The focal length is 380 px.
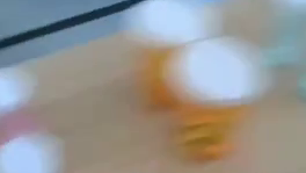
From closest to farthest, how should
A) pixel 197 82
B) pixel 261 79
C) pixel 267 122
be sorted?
pixel 197 82
pixel 267 122
pixel 261 79

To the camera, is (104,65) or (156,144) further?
(104,65)

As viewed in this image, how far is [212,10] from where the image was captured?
34.5 centimetres

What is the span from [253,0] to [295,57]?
0.083 metres

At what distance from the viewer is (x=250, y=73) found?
0.203 m

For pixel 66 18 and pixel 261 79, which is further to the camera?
pixel 66 18

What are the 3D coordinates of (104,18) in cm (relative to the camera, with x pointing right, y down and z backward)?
(-23.8, -33.7, -194.7)

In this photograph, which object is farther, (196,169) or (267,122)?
(267,122)

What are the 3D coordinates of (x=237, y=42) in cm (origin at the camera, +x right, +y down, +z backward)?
(7.0, -3.6, -31.7)

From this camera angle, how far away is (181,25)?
229mm

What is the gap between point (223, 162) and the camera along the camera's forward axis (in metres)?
0.239

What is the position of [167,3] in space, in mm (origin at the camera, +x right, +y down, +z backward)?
(9, -51, -243)

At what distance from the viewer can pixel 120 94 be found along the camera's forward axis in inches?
10.97

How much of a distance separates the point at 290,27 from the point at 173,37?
10.6cm

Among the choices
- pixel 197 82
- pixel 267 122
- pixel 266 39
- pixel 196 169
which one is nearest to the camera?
pixel 197 82

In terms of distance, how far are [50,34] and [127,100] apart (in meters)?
1.678

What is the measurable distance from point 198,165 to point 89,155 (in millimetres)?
71

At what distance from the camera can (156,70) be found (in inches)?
9.71

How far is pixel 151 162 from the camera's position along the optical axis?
0.786 ft

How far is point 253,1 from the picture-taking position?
1.158ft

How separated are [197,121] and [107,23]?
5.753ft

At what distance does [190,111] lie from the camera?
0.220 meters

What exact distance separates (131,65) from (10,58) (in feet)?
5.232
